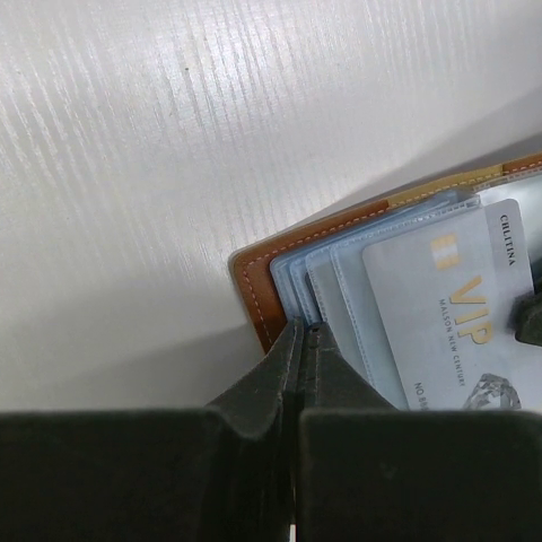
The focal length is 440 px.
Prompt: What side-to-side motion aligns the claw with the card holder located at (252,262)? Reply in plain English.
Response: 19 mm to the left to line up with the card holder located at (252,262).

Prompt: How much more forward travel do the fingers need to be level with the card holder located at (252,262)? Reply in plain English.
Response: The card holder located at (252,262) is 13 mm ahead.

